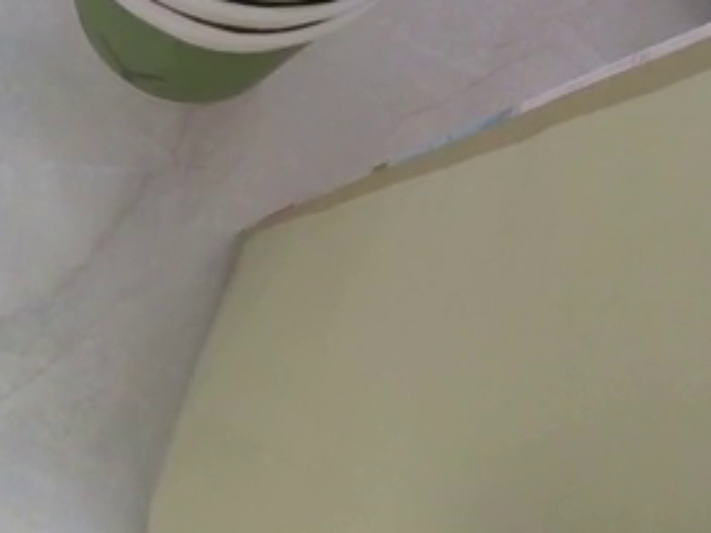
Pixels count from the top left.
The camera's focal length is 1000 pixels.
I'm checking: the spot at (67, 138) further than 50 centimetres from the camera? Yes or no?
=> No
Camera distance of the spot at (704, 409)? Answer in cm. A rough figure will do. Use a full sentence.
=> The spot at (704, 409) has a depth from the camera of 7 centimetres.
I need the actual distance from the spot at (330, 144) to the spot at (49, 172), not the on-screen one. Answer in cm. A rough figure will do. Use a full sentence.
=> The 3D distance between the spot at (330, 144) and the spot at (49, 172) comes to 9 centimetres.
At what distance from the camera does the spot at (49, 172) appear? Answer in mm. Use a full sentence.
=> The spot at (49, 172) is at a depth of 304 millimetres.
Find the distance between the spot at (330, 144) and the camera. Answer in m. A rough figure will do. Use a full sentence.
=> From where the picture was taken, the spot at (330, 144) is about 0.33 metres away.
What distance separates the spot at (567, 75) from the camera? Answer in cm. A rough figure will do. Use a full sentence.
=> The spot at (567, 75) has a depth from the camera of 36 centimetres.
